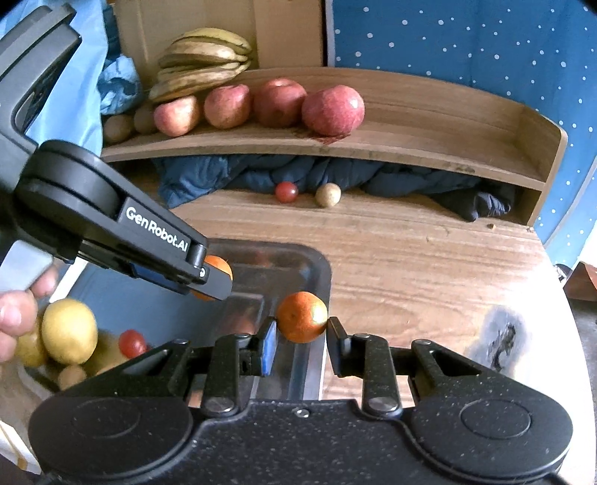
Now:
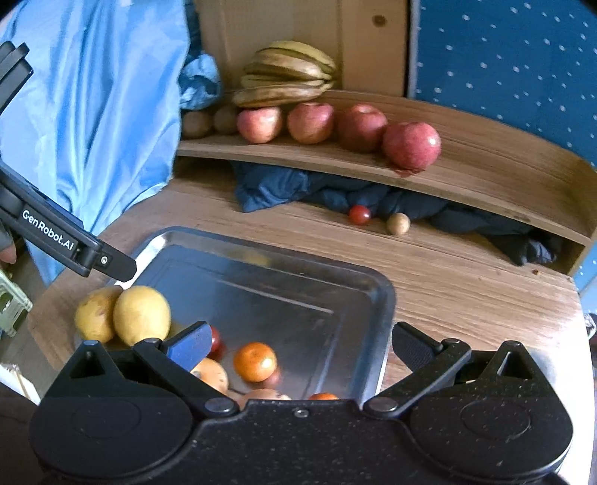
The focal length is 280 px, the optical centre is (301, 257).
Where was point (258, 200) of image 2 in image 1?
[181, 194]
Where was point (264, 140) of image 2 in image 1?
[182, 131]
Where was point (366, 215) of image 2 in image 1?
[293, 192]
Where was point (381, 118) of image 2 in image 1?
[298, 89]
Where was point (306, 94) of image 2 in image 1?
[219, 77]
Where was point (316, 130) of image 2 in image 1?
[233, 112]
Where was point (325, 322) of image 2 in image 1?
[255, 309]
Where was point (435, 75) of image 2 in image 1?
[354, 39]
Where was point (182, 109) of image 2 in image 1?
[103, 115]
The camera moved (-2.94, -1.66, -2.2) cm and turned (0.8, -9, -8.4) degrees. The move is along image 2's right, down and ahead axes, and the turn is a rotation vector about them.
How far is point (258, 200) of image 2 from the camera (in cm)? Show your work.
Match in image 1: (181, 194)
Lens distortion: too large to triangulate
Depth by eye ≈ 36.8 cm
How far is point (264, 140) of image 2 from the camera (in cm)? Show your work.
Match in image 1: (182, 131)
Lens distortion: too large to triangulate
Depth by eye ≈ 36.3 cm
